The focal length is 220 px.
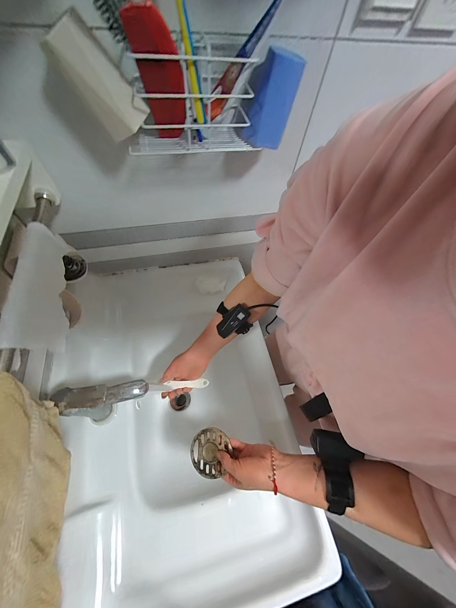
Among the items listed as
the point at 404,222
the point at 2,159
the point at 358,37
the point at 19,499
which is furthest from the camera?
the point at 358,37

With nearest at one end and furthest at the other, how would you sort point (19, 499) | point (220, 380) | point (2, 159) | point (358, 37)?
point (19, 499) → point (2, 159) → point (358, 37) → point (220, 380)

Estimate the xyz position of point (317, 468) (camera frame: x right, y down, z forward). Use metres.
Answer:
(0.134, 0.246, 0.329)

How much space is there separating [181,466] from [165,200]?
2.014ft

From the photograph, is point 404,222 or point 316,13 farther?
point 316,13

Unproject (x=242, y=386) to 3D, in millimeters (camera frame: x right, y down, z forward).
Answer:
(42, 241, 641)

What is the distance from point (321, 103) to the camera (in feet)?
1.301

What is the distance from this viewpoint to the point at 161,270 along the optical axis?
645mm

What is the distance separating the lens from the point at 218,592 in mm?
357

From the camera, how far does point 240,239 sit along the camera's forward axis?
2.080 feet

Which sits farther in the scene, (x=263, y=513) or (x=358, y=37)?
(x=263, y=513)

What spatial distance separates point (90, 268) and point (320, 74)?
0.635 meters

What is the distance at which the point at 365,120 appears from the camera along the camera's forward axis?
194mm

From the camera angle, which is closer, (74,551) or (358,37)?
(358,37)

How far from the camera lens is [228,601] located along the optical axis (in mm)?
348

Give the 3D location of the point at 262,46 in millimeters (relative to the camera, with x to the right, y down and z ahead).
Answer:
(43, -317, 271)

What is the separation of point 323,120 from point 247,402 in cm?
66.9

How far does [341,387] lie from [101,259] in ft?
1.994

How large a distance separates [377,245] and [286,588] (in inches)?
21.29

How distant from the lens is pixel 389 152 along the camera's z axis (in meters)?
0.175

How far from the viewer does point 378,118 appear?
0.613ft

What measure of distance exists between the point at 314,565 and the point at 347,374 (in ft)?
1.200

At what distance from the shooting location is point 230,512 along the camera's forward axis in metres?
0.462
